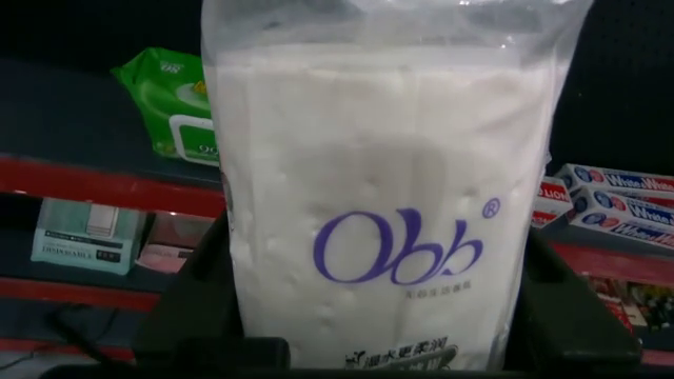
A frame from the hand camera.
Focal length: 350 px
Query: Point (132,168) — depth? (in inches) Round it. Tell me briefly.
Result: The depth of point (132,168) is 14 inches.
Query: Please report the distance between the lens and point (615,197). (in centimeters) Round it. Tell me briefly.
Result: Point (615,197) is at a depth of 44 centimeters.
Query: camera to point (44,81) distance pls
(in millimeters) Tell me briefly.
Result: From the lens, point (44,81) is about 422 millimeters away.
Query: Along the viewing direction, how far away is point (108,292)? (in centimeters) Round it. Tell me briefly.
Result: The camera is separated from point (108,292) by 67 centimeters.
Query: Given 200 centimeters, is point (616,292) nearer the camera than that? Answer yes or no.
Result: yes
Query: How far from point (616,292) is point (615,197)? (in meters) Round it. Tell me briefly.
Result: In the real scene, point (615,197) and point (616,292) are separated by 0.63 meters, point to point.
